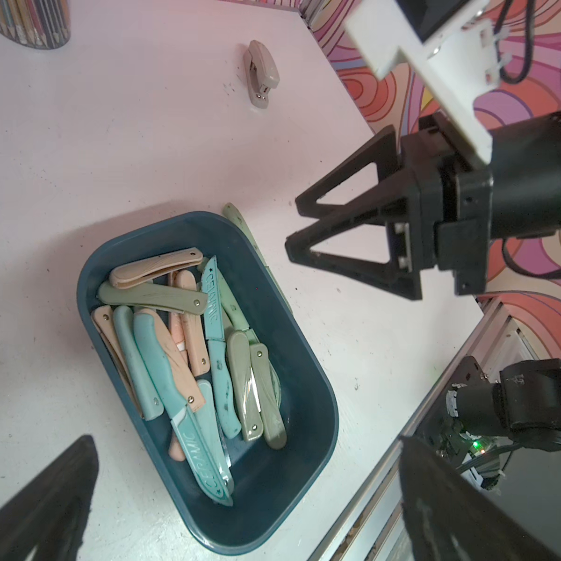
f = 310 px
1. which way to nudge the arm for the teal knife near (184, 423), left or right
Left
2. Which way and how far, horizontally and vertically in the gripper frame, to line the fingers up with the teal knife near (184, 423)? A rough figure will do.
Left 5 cm, down 14 cm
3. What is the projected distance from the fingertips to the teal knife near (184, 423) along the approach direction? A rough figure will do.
12 cm
